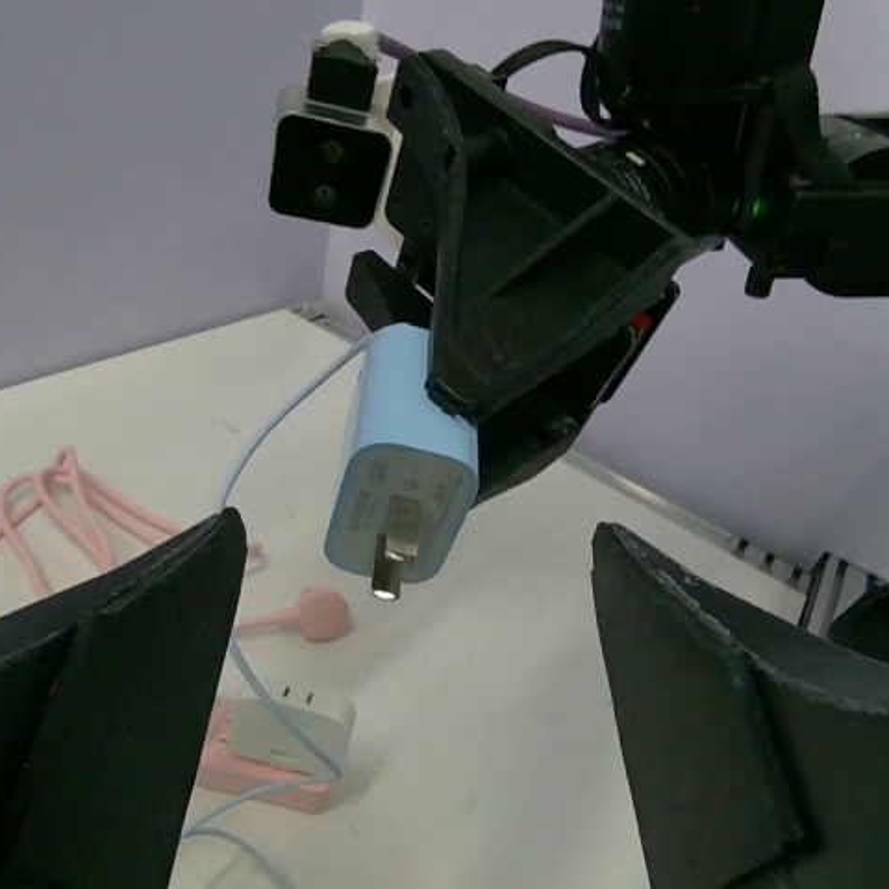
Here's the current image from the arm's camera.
### After rotating the image 360 degrees, is the plug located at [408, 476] on the right or left of the pink power strip?
right

### If I put my fingers on the left side of the pink power strip, from the camera's view, are they between the pink power strip and the plug?
no

### If the pink power strip were moved to exactly where the plug is, would it look bigger in the photo?
yes

### If the camera were focused on the white adapter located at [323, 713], would switching to the plug mean focusing farther away?
no

